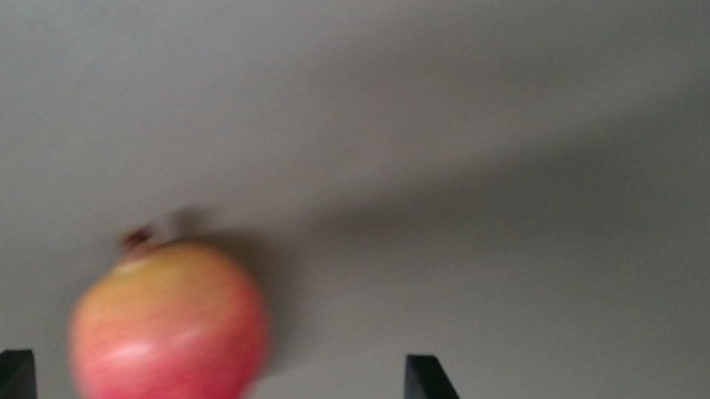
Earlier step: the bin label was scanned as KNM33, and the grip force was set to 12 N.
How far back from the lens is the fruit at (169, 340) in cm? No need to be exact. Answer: 22 cm
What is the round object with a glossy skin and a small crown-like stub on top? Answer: A pomegranate
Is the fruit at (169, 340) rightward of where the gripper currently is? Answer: no
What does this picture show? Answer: A blurry red and yellow pomegranate rests on a plain grey surface, with two dark gripper tips at the lower edge.
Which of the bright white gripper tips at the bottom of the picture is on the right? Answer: Neither gripper tip is white; both of the tips in view are black.
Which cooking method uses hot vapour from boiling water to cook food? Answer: Steaming
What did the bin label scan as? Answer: The bin label scanned as KNM33.
